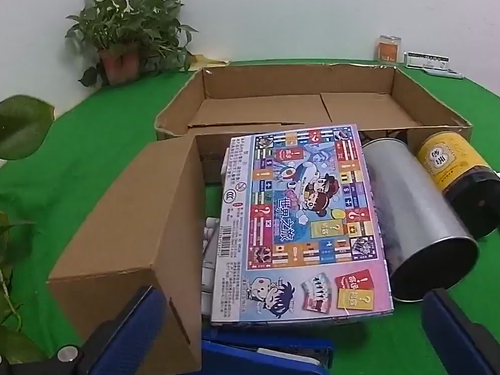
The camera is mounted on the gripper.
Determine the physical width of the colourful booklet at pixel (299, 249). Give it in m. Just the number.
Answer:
0.128
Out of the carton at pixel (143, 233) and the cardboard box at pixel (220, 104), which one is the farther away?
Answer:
cardboard box
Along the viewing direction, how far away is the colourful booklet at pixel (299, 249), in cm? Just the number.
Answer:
23.2
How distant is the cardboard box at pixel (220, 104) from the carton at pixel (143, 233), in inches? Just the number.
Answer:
21.6
